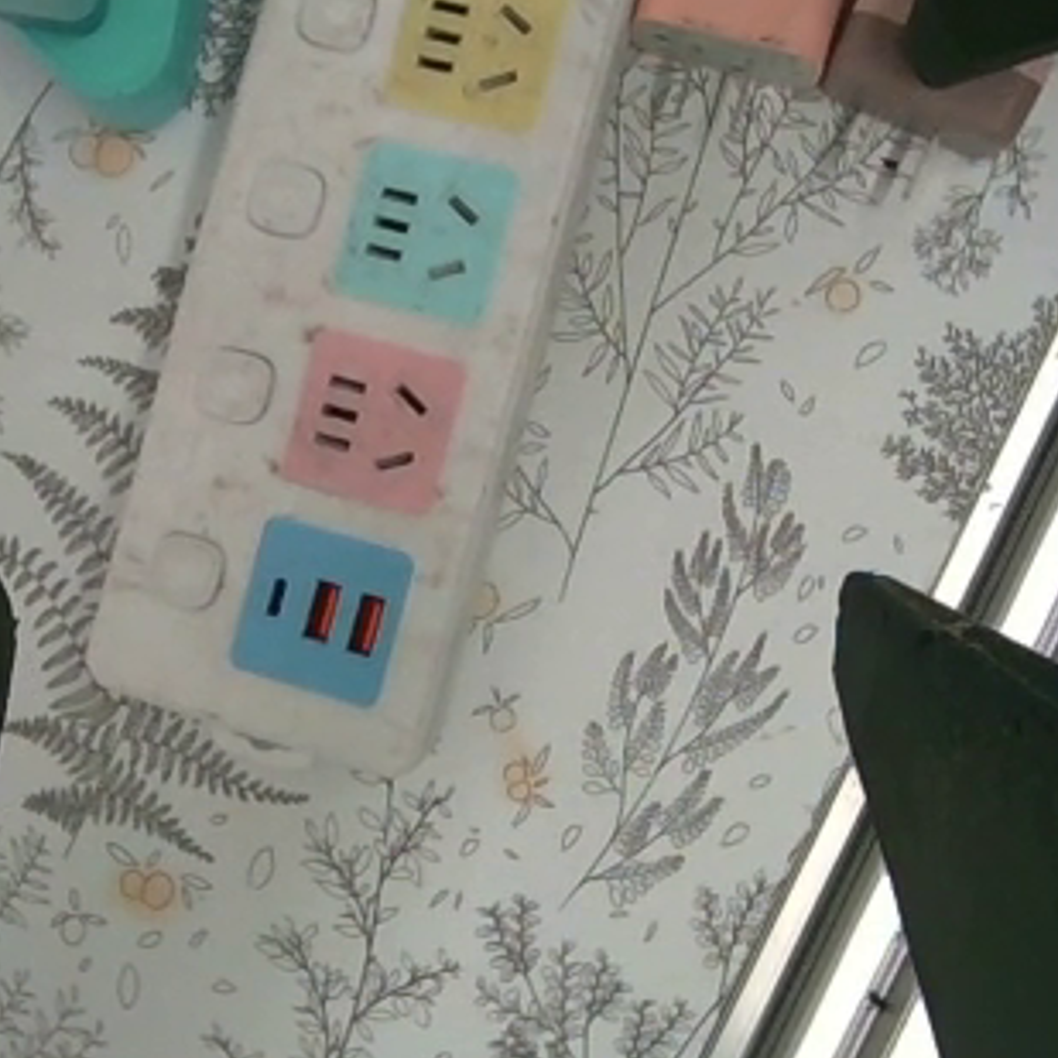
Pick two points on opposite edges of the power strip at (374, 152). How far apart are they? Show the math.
Real size ≈ 7.8 cm
Edge pixels: (235, 115), (578, 208)
Apparent size = √((578 − 235)² + (208 − 115)²) = 355 px
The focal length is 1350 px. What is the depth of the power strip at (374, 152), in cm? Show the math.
Distance = focal length × real size / apparent size = 1350 × 7.8 / 355 = 29.7 cm
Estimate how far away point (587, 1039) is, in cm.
30.6
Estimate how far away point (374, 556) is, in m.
0.29
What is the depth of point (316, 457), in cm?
28.9
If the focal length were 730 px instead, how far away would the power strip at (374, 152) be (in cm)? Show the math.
Distance = focal length × real size / apparent size = 730 × 7.8 / 355 = 16.0 cm
